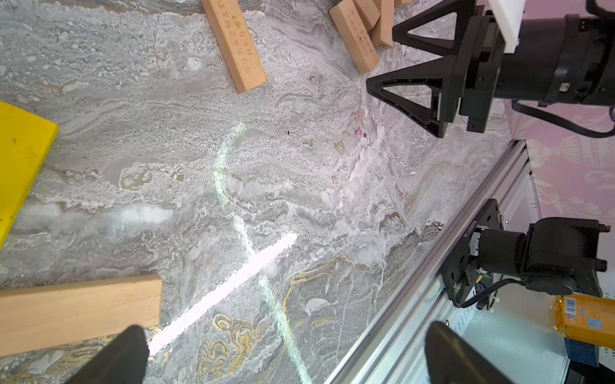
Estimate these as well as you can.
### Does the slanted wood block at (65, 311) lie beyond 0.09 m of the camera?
yes

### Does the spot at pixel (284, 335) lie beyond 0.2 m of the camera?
yes

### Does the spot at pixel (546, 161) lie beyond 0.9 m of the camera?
no

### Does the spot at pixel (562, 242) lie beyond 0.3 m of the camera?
yes

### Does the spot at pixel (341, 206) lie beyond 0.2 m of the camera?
yes

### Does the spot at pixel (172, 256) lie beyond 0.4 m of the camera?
no

